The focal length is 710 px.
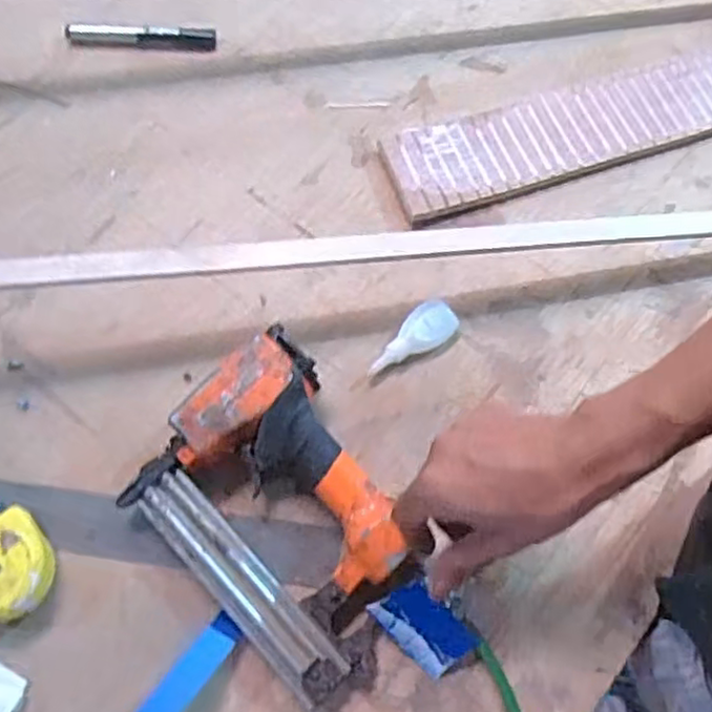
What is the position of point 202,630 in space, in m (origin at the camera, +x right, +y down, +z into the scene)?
(-0.108, 0.192, 0.498)

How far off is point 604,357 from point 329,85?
14.17 inches

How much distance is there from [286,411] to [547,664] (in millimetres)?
258

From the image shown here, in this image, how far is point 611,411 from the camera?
392 millimetres

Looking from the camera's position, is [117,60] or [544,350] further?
[117,60]

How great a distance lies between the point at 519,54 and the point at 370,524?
0.490 meters

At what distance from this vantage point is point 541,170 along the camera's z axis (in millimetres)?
643

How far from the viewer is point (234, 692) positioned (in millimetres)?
499

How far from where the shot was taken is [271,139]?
2.133 feet

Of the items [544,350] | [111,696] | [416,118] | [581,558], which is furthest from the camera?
[416,118]

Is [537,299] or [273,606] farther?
[537,299]

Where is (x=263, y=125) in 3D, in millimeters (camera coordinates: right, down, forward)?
(-86, -212, 656)

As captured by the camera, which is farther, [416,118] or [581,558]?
[416,118]

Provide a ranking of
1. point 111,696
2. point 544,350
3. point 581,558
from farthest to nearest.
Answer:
point 544,350, point 581,558, point 111,696

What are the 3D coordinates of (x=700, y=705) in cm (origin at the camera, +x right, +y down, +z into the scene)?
(23.2, 23.5, 47.9)

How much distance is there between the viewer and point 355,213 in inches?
24.74

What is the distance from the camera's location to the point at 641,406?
381mm

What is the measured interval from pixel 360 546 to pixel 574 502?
0.545 ft

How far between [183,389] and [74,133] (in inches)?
10.47

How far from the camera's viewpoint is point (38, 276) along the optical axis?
1.648 feet

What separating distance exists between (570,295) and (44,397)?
44.2 cm

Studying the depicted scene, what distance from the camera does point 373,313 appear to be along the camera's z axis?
603mm

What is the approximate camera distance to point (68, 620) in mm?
507
